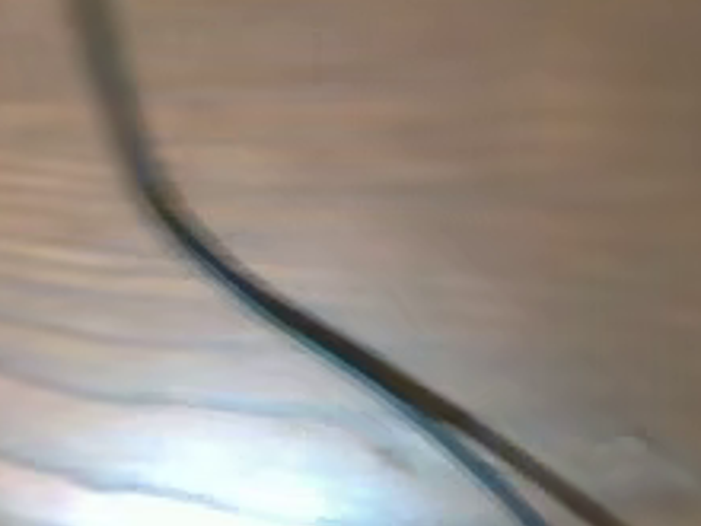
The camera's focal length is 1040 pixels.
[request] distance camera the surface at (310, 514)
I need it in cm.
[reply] 29.0
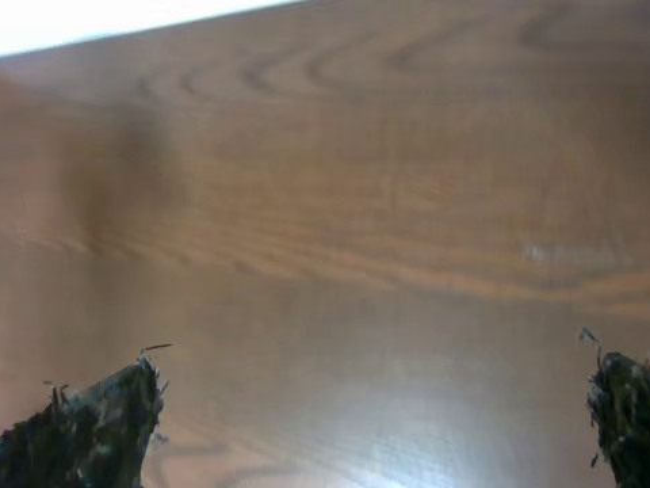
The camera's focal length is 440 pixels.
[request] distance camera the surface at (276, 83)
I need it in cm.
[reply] 54.1
